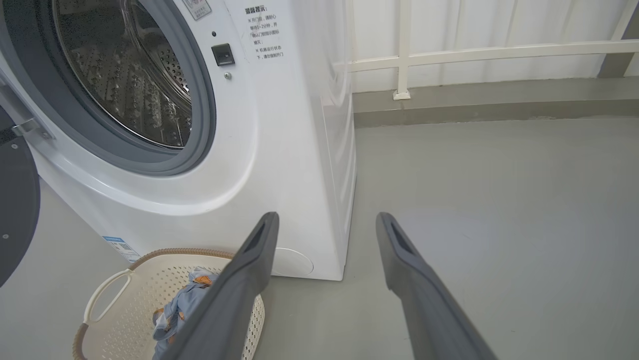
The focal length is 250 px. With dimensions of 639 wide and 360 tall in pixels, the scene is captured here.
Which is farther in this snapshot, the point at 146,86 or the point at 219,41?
the point at 146,86

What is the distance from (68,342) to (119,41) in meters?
0.67

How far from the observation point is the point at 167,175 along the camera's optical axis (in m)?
0.42

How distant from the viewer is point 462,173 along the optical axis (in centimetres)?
72.2

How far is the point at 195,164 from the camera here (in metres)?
0.40

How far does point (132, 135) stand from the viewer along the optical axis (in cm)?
46.1

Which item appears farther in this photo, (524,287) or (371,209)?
(371,209)

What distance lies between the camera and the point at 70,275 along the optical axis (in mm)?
662

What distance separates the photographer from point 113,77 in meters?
0.50

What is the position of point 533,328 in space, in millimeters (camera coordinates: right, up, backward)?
(355, -247, -392)

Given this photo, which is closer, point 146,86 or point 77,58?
point 77,58

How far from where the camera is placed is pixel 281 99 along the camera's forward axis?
27.2 centimetres

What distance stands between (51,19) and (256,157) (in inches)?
15.14

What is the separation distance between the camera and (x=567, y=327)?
382mm

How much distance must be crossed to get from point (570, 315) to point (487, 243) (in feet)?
0.57

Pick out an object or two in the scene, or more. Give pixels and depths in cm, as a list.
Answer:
- basket [130,290]: 46.4 cm

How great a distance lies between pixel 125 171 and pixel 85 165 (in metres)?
0.08

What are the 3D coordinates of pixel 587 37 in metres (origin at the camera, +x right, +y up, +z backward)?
(0.953, 0.502, -0.813)
